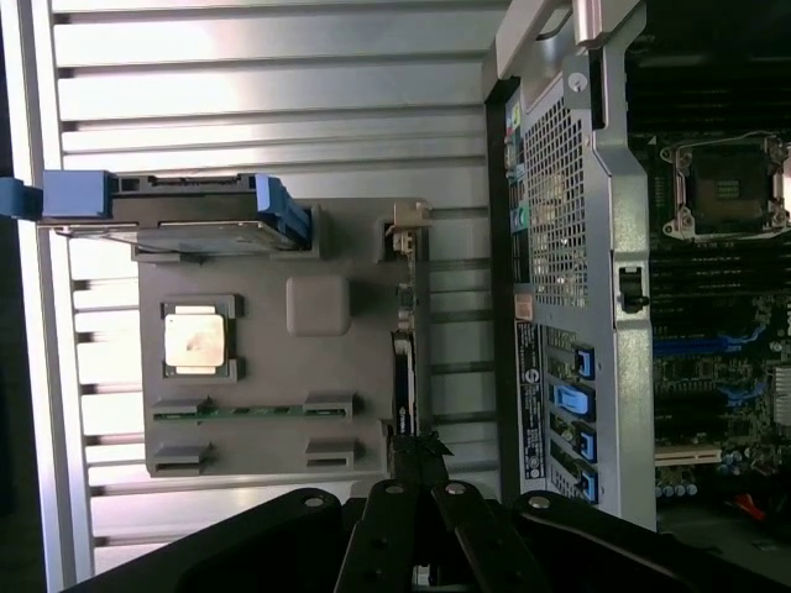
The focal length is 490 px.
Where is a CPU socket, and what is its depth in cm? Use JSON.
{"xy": [729, 179], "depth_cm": 35.8}
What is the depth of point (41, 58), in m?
0.363
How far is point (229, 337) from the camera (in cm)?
35.8
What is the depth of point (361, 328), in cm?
37.1
